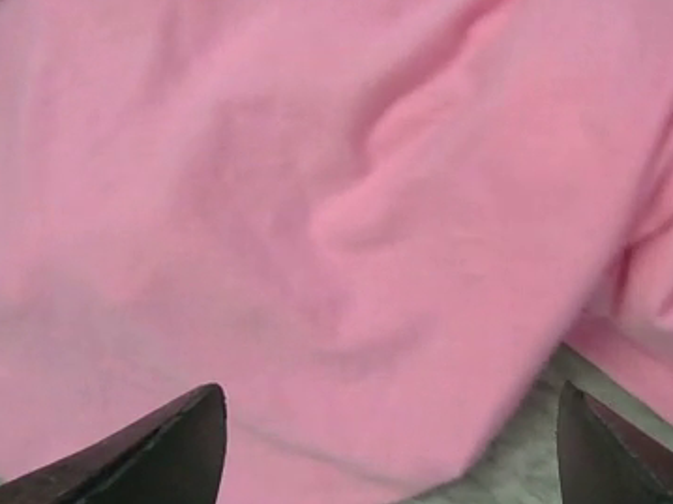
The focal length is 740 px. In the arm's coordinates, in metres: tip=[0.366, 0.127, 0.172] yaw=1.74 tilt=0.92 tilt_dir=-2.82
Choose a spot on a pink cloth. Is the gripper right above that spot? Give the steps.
Pink cloth: at (327, 158)
Going straight down, the gripper lands at: (469, 375)
Error right in the image ≈ -0.055 m
Error up in the image ≈ 0.080 m
Image right, in the arm's axes = (cos(yaw), sin(yaw)) = (cos(1.74), sin(1.74)) = (-0.168, 0.986)
Image up, in the arm's axes = (-sin(yaw), cos(yaw)) = (-0.986, -0.168)
Move = error right × image right + error up × image up = -0.055 × (-0.168, 0.986) + 0.080 × (-0.986, -0.168) = (-0.070, -0.068) m
Target = tip + move = (0.366, 0.127) + (-0.070, -0.068) = (0.296, 0.059) m
Length of the move = √((-0.070)² + (-0.068)²) = 0.098 m
Lined up (within 0.02 m)? 0.098 ≥ 0.02, so no
